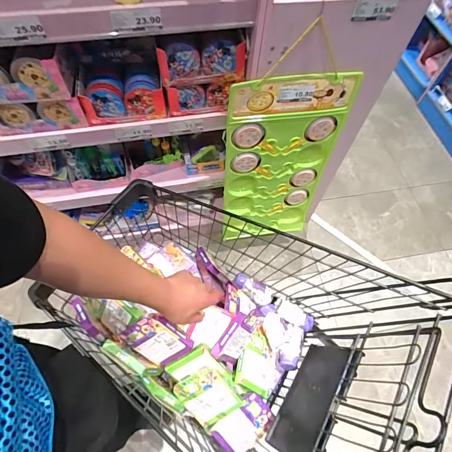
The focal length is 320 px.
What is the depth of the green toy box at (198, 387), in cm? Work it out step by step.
Edge pixels: (181, 357), (225, 416)
Real size ≈ 14.8 cm
Apparent size = sqrt((225 - 181)^2 + (416 - 357)^2) = 74 px
Distance = focal length * real size / apparent size = 320 * 14.8 / 74 = 64.0 cm
